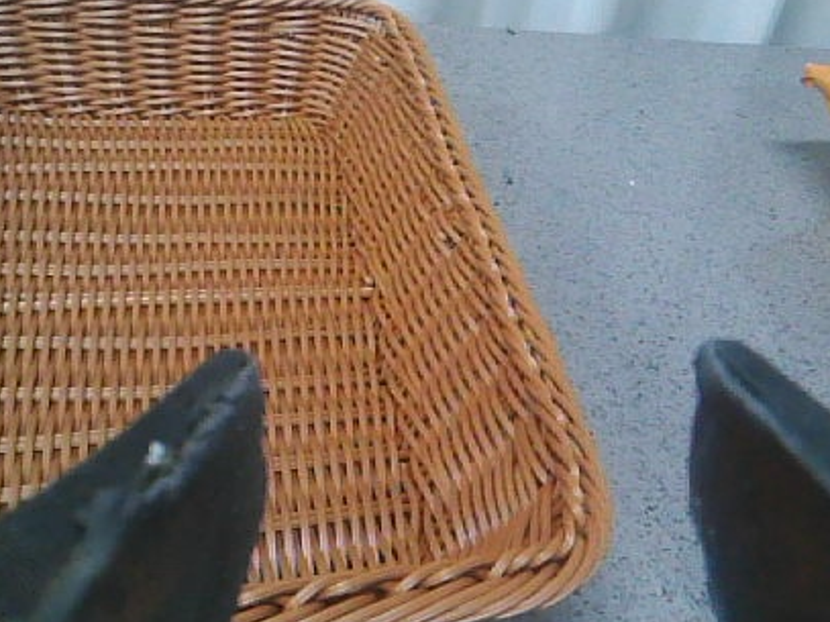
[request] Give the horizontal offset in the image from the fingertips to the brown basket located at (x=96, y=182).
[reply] 15.7 centimeters to the left
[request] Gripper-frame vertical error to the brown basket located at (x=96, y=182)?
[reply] 8.0 centimeters down
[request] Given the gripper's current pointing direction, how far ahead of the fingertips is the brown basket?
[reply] 30.6 centimeters
